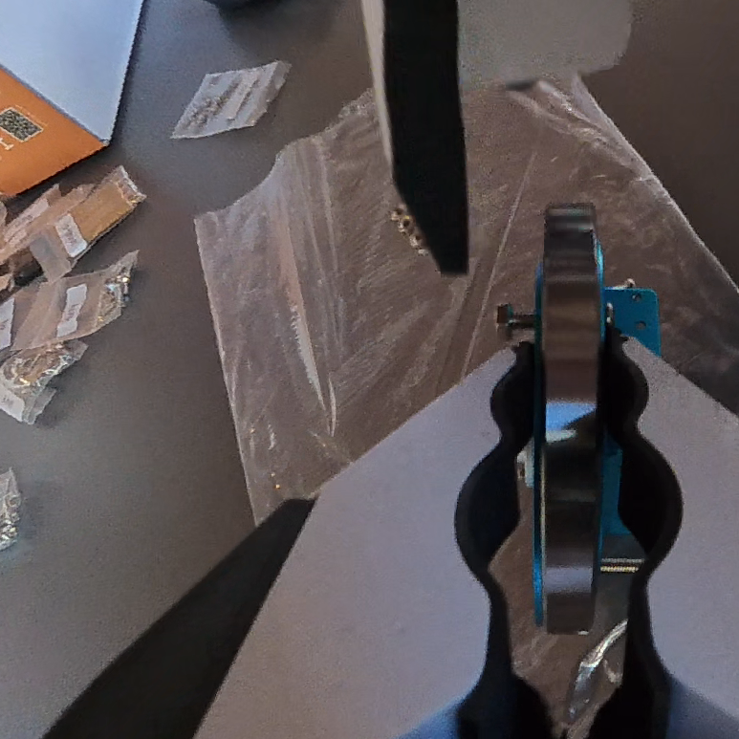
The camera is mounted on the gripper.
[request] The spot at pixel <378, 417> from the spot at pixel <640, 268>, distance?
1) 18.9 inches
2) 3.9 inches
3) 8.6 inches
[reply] 2
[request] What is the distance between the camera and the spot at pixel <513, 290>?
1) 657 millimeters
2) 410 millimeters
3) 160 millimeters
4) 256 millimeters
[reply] 4
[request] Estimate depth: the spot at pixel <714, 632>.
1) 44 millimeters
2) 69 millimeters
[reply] 2
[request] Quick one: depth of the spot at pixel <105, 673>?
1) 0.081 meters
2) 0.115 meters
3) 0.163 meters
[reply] 1
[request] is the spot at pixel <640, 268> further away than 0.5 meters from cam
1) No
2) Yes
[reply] 1
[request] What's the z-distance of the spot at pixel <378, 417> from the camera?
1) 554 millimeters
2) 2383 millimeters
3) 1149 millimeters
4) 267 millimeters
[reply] 4
